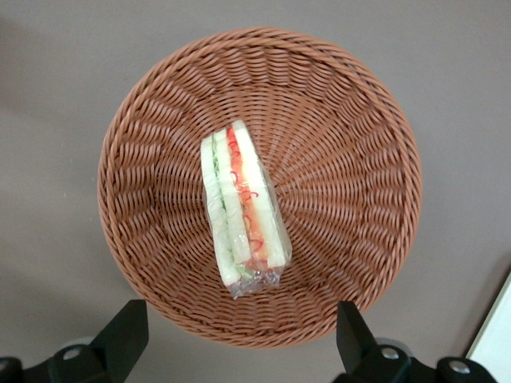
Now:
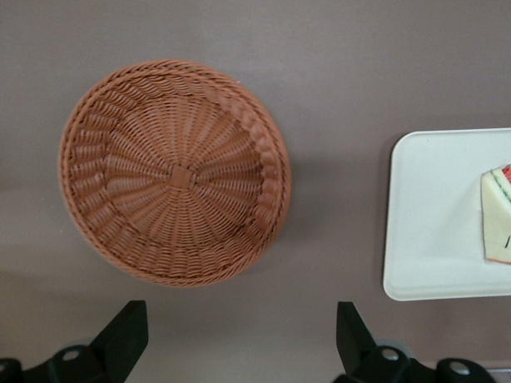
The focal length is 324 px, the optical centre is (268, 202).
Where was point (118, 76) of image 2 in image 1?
[258, 36]
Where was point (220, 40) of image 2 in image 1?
[380, 55]
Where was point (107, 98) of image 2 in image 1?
[226, 58]
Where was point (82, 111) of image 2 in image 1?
[188, 59]
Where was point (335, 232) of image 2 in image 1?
[404, 334]
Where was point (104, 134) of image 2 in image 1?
[191, 100]
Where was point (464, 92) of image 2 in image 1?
out of view
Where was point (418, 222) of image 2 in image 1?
[504, 361]
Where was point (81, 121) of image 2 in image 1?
[178, 70]
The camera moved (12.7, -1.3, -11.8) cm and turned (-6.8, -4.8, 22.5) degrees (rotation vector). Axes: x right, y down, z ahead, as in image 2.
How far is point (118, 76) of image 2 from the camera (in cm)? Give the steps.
Match in image 1: (258, 36)
Lens distortion: small
With the camera's turn undone = (258, 36) rotated by (6.8, 4.8, -22.5) degrees = (210, -1)
Parallax in x = 210 - 118 = 92 px
Pixels from centre = 210 - 268 = -58 px
Depth = (focal length * move right - pixels from centre * move ahead) / parallax = (324 * 12.7 - (-58) * (-11.8)) / 92 = (4114.8 - 684.4) / 92 = 3430.4 / 92 = 37.3 cm
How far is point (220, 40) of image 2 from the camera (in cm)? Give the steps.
Match in image 1: (380, 55)
Lens distortion: small
With the camera's turn undone = (380, 55) rotated by (6.8, 4.8, -22.5) degrees = (340, -40)
Parallax in x = 340 - 220 = 120 px
Pixels from centre = 340 - 268 = 72 px
Depth = (focal length * move right - pixels from centre * move ahead) / parallax = (324 * 12.7 - 72 * (-11.8)) / 120 = (4114.8 - (-849.6)) / 120 = 4964.4 / 120 = 41.4 cm
